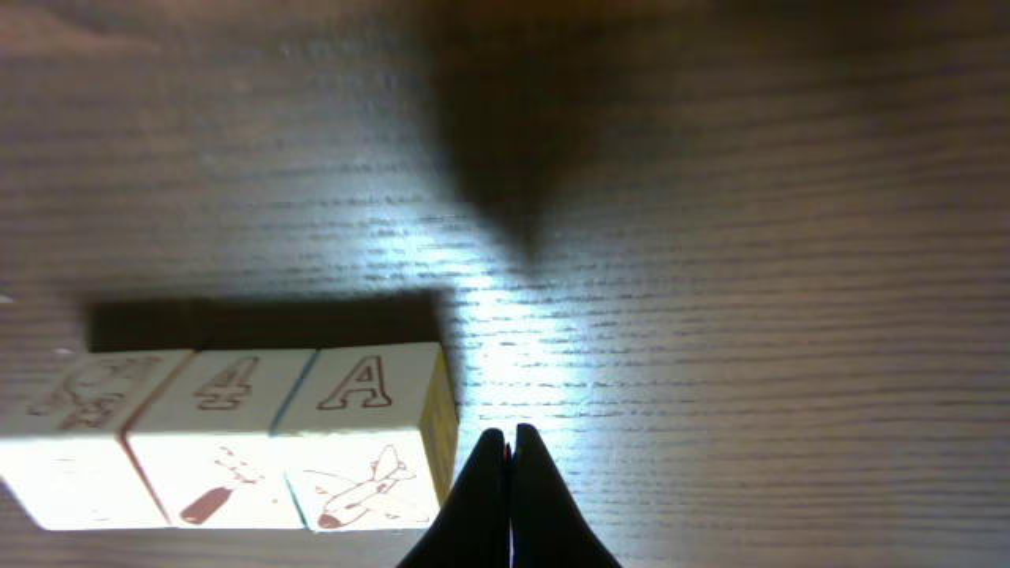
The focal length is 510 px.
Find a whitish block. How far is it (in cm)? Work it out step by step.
Position in the image: (71, 475)
Edge pixels: (95, 355), (95, 527)
Size in pixels = 527 - 355 = 172 px
True size ≈ 3.9 cm
Distance from the camera = focal length × true size / size in pixels = 510 × 3.9 / 172 = 11.6 cm
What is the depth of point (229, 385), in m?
0.113
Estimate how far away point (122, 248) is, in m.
0.114
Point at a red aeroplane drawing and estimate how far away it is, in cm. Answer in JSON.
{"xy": [355, 499], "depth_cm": 10.7}
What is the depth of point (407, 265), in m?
0.113
